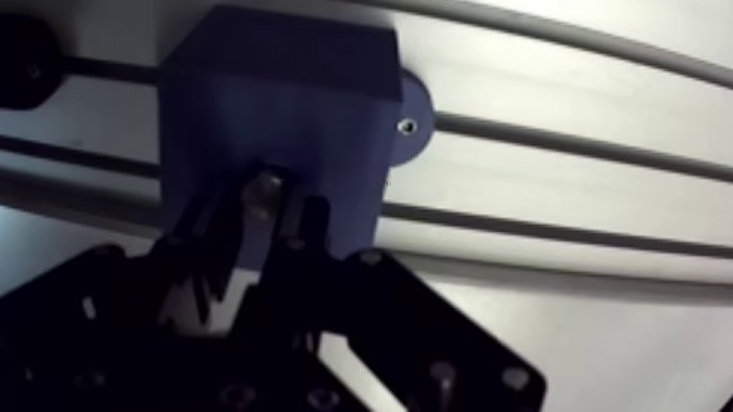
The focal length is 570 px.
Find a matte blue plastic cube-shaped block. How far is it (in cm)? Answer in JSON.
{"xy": [281, 82], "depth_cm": 16.8}
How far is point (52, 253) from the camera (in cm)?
27.9
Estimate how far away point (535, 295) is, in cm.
28.4
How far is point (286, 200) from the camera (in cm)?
17.0
